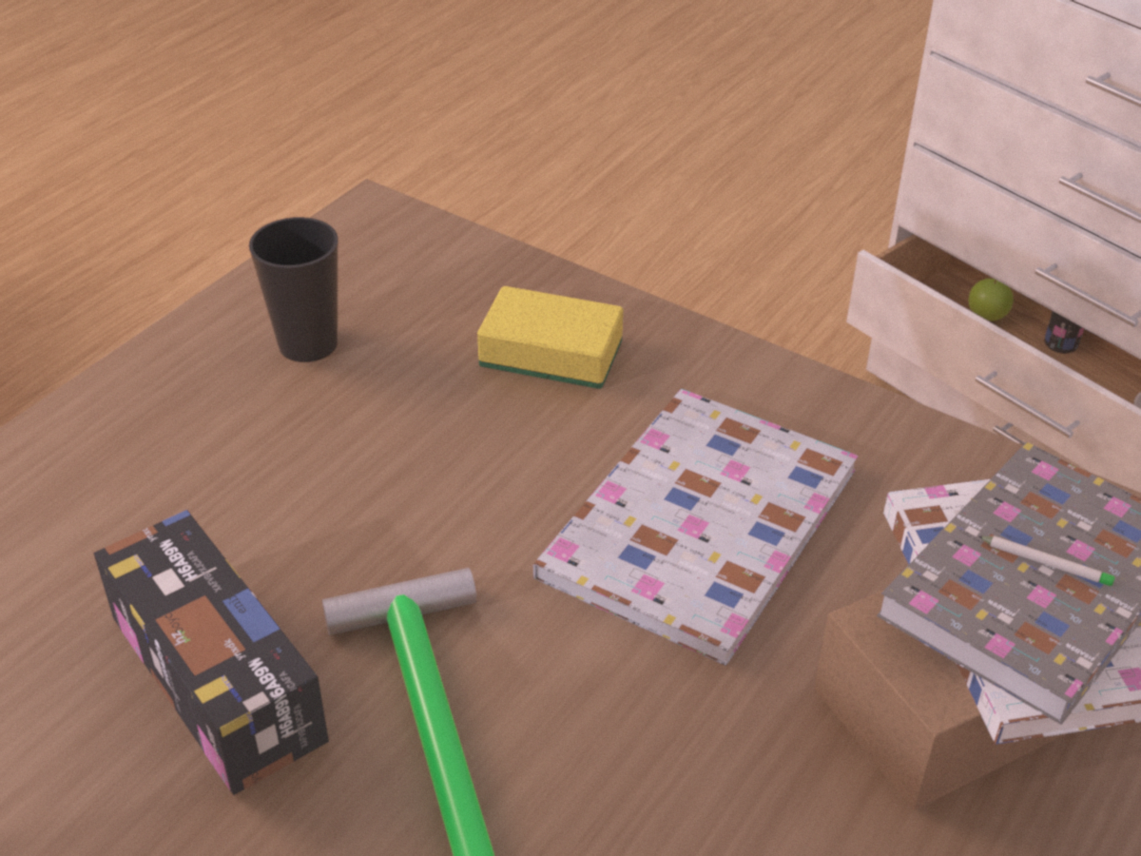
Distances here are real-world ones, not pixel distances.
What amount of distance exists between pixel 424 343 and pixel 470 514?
22.3 centimetres

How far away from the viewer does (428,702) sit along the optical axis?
39.59 inches

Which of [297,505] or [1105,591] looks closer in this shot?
[1105,591]

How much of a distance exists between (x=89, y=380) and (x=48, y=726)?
37.5 centimetres

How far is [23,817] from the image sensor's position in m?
0.965

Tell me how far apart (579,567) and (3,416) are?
1.639 metres

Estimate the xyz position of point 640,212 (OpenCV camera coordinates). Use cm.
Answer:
(13.8, -42.4, 290.7)

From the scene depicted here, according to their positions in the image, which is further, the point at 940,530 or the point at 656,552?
the point at 656,552

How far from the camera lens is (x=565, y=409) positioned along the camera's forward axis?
1271 millimetres

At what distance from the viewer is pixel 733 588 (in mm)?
1097

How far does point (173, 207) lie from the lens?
2908 millimetres

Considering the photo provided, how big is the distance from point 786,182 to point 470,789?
222.2cm

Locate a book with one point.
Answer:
(698, 524)

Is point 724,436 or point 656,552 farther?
point 724,436

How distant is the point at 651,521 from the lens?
114.8cm

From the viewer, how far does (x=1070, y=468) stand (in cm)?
103.8

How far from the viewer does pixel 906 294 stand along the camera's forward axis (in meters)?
2.249

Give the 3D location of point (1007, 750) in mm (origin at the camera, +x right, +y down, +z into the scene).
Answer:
(292, 216, 988)
